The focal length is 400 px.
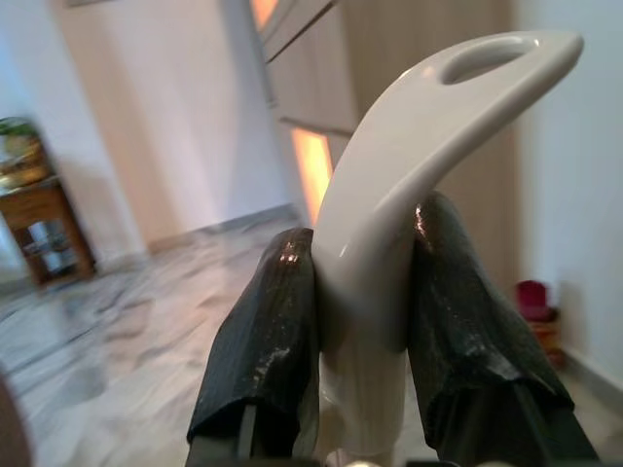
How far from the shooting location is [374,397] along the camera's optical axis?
0.090 meters

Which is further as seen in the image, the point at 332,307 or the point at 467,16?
the point at 467,16

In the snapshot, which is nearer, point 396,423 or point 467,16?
point 396,423

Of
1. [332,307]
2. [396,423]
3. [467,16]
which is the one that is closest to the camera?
[332,307]

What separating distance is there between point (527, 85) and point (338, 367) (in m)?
0.063

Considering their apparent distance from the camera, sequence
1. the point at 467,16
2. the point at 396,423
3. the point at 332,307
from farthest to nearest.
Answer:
the point at 467,16, the point at 396,423, the point at 332,307

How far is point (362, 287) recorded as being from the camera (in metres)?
0.069

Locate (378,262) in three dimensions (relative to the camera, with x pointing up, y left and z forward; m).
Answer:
(-0.006, -0.011, 0.066)

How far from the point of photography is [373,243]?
6.4 centimetres

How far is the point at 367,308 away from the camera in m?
0.072

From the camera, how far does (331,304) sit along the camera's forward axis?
0.074m

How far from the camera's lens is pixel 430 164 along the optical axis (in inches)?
2.35

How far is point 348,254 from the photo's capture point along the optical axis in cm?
6.7

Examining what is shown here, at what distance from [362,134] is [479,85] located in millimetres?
21

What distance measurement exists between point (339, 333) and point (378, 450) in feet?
0.158

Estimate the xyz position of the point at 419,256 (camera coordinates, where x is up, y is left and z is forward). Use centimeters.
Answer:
(-0.5, -1.9, 7.1)

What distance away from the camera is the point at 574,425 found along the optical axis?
0.205 feet

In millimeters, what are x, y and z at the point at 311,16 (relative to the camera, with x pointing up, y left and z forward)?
(591, 2, 1103)

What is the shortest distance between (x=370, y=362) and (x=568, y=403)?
0.113ft

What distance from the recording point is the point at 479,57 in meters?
0.071
